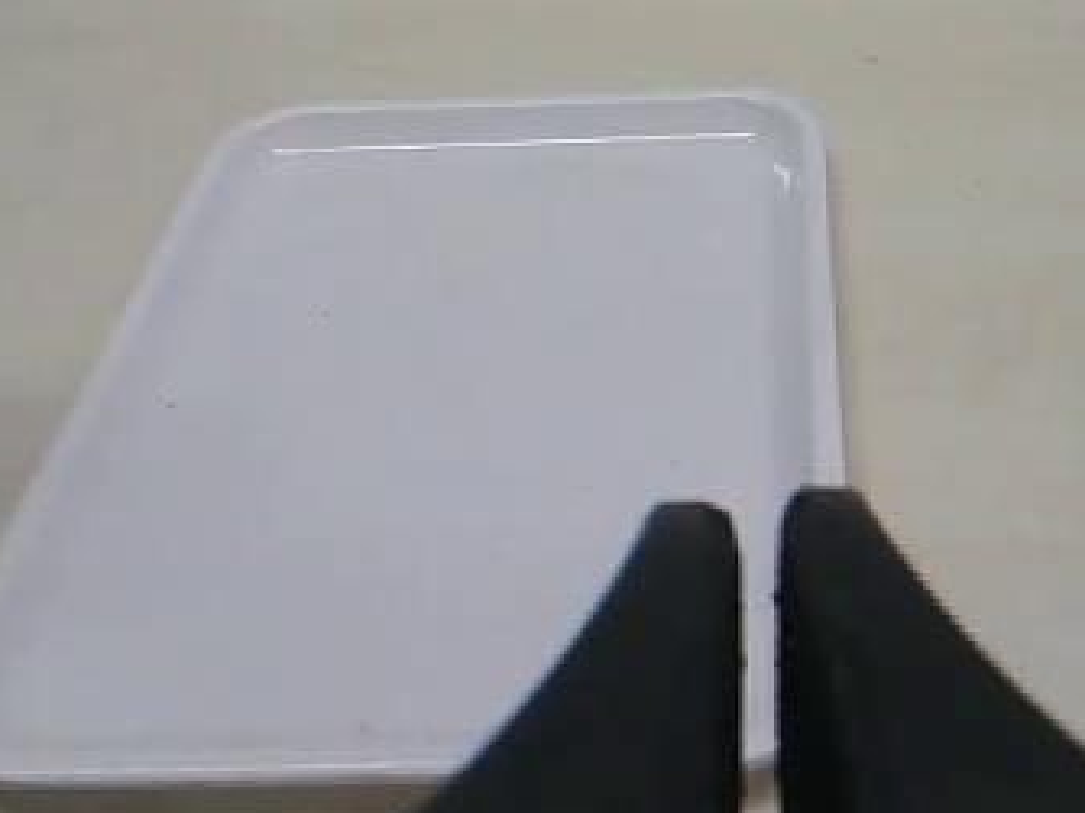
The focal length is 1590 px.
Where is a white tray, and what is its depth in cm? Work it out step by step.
Location: (425, 344)
Edge pixels: (51, 454), (841, 429)
Apparent span = sqrt((841 - 51)^2 + (454 - 429)^2) = 790 px
True span: about 19.5 cm
Distance = focal length * true span / apparent span = 1590 * 19.5 / 790 = 39.2 cm
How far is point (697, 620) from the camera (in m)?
0.094
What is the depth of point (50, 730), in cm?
33.5
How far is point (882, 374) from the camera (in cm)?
41.9
